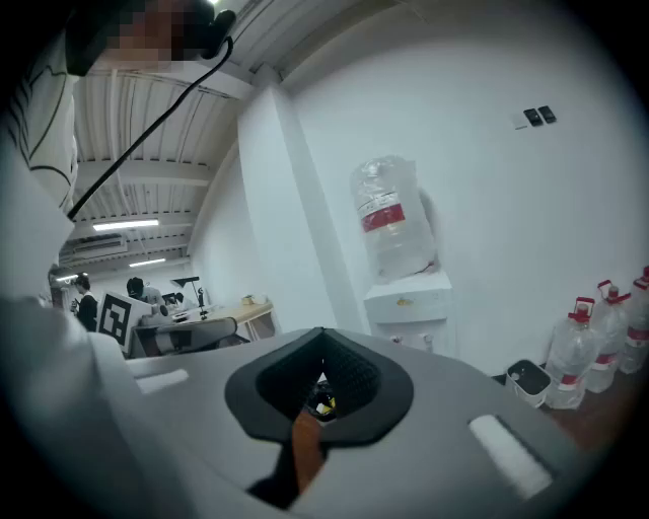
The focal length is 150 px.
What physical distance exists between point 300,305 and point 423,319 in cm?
64.5

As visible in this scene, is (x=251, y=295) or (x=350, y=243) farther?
(x=251, y=295)

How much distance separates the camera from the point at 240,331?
7.580ft

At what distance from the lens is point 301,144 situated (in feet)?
2.89

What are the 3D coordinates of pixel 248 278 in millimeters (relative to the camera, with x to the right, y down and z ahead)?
(-958, 255, 1785)

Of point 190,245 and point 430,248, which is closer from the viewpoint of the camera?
point 430,248

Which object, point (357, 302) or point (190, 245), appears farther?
point (190, 245)

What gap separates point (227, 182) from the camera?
184.6 centimetres

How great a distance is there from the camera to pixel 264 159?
34.76 inches

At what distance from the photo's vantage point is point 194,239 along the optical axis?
372.2cm

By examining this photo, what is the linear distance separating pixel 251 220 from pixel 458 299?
1360 millimetres

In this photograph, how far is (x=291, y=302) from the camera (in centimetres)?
91.6

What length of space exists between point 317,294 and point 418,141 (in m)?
0.93

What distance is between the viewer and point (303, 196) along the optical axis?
76.7 centimetres

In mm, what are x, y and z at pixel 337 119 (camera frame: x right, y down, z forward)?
(73, -887, 778)

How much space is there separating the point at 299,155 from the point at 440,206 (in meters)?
0.82

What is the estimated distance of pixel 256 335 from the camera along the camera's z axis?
6.411 ft

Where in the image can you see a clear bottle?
(390, 228)
